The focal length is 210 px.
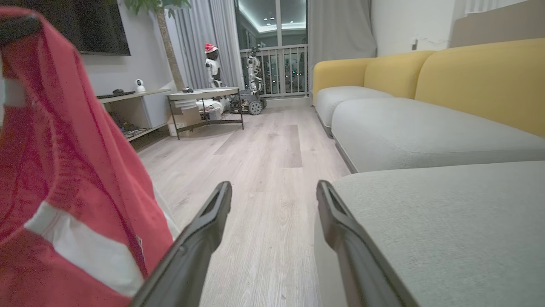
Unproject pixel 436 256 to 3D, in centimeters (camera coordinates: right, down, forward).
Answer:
(22.4, 13.9, 28.4)

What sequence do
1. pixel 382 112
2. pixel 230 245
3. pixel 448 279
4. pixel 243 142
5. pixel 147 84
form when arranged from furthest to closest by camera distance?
1. pixel 147 84
2. pixel 243 142
3. pixel 382 112
4. pixel 230 245
5. pixel 448 279

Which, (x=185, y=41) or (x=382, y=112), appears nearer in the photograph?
(x=382, y=112)

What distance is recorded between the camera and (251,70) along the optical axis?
3343 mm

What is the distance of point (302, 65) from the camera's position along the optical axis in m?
3.828

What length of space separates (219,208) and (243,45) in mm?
4254

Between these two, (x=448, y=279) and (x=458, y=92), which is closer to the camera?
(x=448, y=279)

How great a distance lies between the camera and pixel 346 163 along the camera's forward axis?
143.4cm

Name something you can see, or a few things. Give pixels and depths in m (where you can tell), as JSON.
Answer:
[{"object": "hanging garment", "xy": [64, 170]}, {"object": "low table", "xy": [205, 96], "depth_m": 2.231}]

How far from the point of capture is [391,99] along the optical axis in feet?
4.677

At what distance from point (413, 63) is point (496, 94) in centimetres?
83.7

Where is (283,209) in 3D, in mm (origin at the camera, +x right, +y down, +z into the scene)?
(56, 269, 1022)

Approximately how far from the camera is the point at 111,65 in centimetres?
212.7

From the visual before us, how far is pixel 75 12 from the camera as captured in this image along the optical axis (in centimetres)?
174.6

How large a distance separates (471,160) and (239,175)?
3.745 feet

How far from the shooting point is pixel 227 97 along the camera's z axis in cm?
366.6

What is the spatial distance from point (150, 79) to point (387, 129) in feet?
9.376

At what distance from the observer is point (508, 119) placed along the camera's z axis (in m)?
0.864
